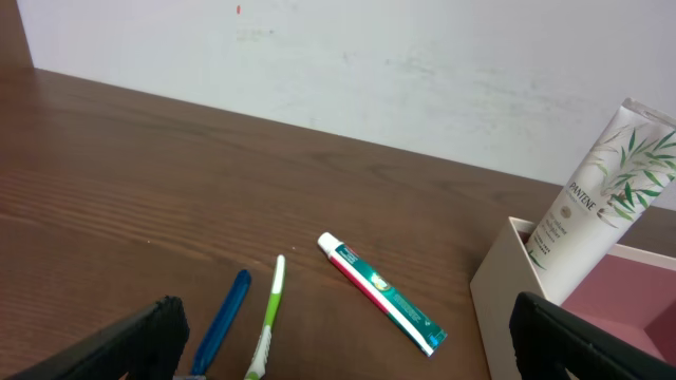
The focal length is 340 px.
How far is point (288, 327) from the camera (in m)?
0.274
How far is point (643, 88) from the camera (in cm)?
53.1
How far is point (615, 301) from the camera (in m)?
0.338
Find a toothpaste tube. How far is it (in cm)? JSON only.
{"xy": [420, 328], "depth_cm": 28.6}
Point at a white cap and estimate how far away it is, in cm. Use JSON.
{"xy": [327, 242], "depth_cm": 34.2}
